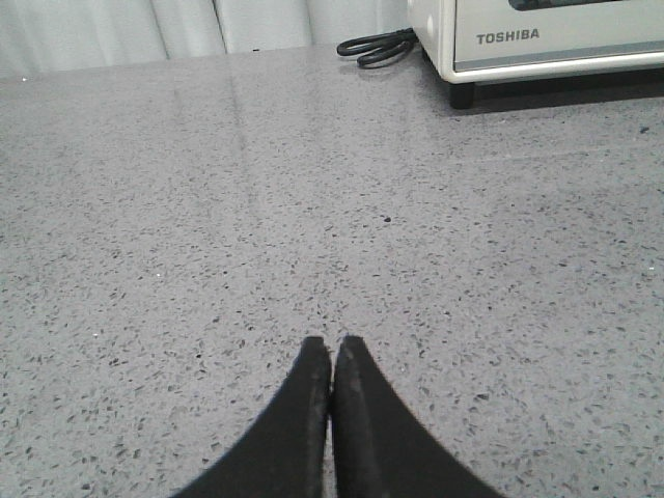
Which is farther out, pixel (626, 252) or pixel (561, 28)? pixel (561, 28)
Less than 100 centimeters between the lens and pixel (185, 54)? yes
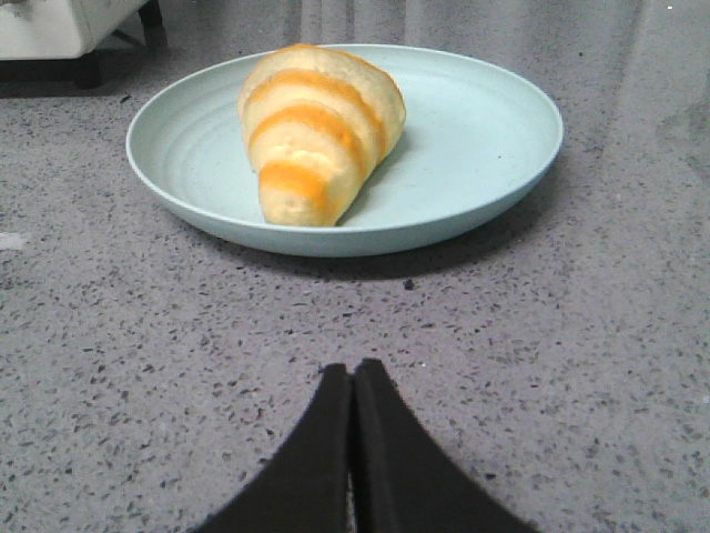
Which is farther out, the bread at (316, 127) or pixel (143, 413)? bread at (316, 127)
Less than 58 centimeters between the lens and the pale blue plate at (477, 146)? yes
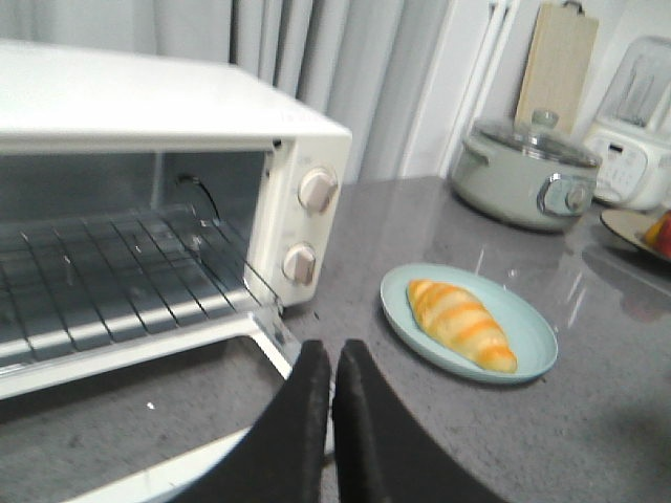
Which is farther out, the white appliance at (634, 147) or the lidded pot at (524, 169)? white appliance
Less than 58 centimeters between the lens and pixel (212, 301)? yes
